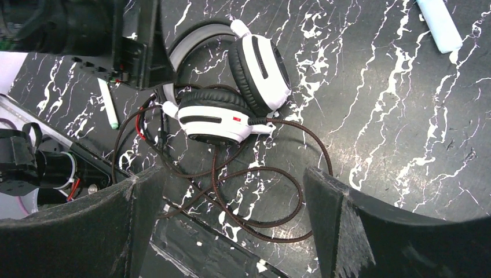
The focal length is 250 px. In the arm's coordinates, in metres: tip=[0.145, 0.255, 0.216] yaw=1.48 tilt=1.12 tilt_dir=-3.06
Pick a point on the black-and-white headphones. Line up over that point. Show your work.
Black-and-white headphones: at (213, 112)
Going straight down, the gripper lands at: (288, 185)
Offset right in the picture ≈ -0.066 m
Offset up in the picture ≈ 0.079 m
Picture right, in the arm's axes = (cos(yaw), sin(yaw)) = (cos(1.48), sin(1.48)) = (0.091, 0.996)
Picture up, in the arm's axes = (-sin(yaw), cos(yaw)) = (-0.996, 0.091)
Move = offset right × picture right + offset up × picture up = -0.066 × (0.091, 0.996) + 0.079 × (-0.996, 0.091) = (-0.085, -0.059) m
Goal = tip + move = (0.145, 0.255) + (-0.085, -0.059) = (0.060, 0.196) m
Length of the move = √((-0.085)² + (-0.059)²) = 0.103 m
Lined up already (within 0.02 m)? 0.103 ≥ 0.02, so no
